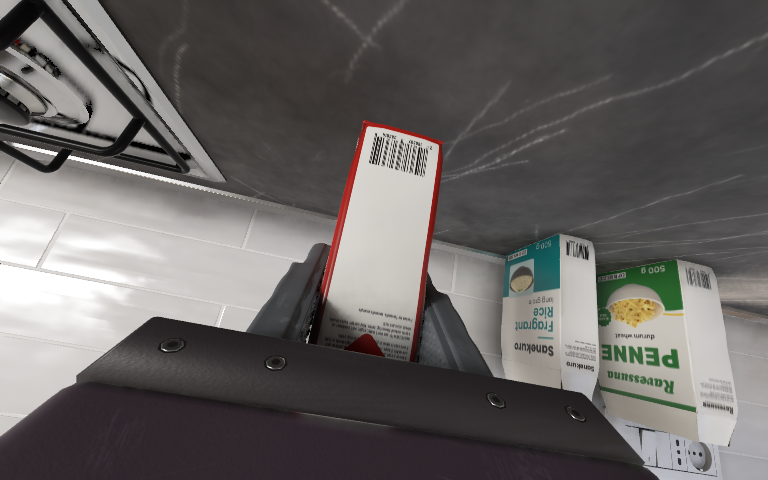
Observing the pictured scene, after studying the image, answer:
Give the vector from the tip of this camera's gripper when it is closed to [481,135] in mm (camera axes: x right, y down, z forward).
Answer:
(80, -95, 29)

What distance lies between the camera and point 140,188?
0.400m

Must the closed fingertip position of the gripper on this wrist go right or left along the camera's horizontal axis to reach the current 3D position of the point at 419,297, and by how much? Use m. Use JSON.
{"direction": "right", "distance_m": 0.026}

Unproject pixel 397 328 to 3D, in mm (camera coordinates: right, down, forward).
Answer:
(6, 37, 123)

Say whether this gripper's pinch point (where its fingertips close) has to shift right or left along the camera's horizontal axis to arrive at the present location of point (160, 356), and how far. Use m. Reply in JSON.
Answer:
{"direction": "left", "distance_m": 0.033}

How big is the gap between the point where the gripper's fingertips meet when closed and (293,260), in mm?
253

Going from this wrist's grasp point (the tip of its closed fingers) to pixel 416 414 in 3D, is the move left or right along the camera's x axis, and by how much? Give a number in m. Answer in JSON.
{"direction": "right", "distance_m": 0.017}

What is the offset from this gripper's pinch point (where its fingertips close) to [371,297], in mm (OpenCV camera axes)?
(5, 4, -61)

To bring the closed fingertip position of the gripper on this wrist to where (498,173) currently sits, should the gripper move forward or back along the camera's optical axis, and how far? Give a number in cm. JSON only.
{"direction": "forward", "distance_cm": 6.9}

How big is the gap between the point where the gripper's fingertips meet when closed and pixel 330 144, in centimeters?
13.1

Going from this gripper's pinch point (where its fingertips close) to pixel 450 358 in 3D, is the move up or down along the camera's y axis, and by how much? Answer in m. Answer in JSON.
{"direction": "down", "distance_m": 0.020}

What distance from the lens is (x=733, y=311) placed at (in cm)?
50.1

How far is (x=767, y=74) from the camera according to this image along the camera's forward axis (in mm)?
140

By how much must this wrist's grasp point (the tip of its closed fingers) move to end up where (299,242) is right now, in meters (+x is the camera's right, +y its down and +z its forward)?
(-0.108, -0.016, 0.233)

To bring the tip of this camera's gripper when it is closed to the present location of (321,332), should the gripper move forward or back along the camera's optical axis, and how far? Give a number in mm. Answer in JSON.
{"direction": "back", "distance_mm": 67}

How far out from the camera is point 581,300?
32.1 centimetres

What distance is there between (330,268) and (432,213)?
54 mm

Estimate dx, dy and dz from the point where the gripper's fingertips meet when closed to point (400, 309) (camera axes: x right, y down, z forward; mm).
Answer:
(17, 9, -60)

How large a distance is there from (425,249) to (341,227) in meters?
0.039

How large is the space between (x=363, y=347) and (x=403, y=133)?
10.3 centimetres
